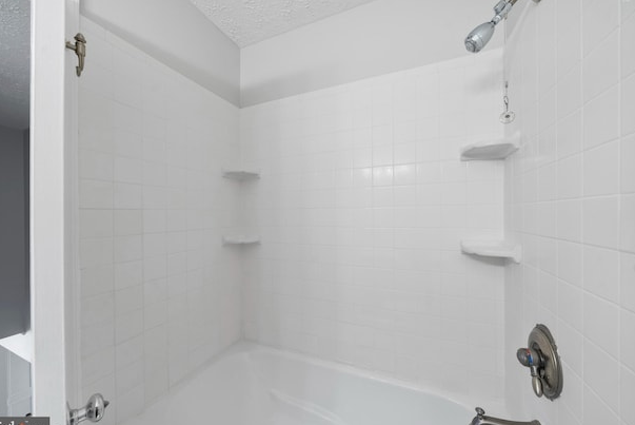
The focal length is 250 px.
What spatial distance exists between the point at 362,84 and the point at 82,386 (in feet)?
5.83

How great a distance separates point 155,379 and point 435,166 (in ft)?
5.41

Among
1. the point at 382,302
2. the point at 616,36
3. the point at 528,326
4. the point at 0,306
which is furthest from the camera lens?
the point at 382,302

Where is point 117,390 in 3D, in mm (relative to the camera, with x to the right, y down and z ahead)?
(-791, 703, 947)

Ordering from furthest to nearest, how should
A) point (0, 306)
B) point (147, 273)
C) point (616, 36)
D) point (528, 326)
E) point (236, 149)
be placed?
point (236, 149) → point (147, 273) → point (528, 326) → point (0, 306) → point (616, 36)

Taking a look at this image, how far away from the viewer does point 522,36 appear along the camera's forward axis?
2.86 feet

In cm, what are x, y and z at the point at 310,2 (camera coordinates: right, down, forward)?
(-4, -113, 134)

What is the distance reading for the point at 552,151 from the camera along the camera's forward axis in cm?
67

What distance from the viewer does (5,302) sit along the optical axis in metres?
0.51

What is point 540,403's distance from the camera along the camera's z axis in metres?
0.73

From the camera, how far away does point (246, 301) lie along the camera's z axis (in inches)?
65.4

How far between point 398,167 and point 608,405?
1.04m

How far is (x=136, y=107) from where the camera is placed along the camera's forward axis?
105 centimetres

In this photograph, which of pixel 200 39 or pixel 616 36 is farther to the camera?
pixel 200 39

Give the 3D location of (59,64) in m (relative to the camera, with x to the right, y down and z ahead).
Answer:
(-0.56, -0.32, 0.52)

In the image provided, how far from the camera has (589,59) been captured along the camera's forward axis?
1.63 ft

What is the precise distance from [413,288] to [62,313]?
50.7 inches

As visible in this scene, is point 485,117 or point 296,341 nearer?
point 485,117

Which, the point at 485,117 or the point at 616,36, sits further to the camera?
the point at 485,117

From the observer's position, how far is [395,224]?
4.26 ft

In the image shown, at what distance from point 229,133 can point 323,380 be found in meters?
1.60

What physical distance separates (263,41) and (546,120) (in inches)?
63.8

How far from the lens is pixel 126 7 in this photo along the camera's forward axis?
1.03m
